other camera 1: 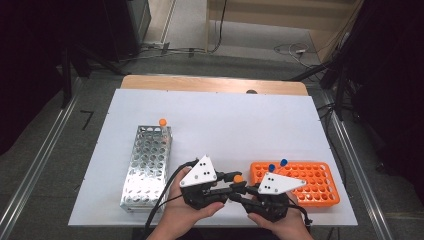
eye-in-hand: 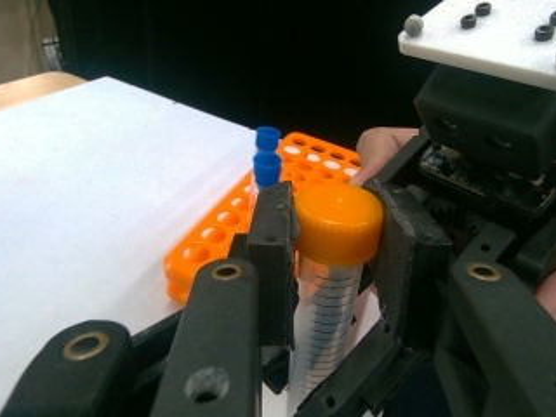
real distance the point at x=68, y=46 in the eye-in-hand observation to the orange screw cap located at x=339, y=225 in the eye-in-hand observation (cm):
152
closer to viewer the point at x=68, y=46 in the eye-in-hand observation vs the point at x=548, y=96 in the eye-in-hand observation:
point at x=548, y=96 in the eye-in-hand observation
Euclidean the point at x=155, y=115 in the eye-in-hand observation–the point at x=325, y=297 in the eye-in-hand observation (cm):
47
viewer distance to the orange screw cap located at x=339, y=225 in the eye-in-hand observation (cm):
9
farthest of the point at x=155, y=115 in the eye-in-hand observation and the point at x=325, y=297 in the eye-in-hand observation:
point at x=155, y=115 in the eye-in-hand observation
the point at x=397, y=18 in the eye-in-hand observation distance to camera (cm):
86
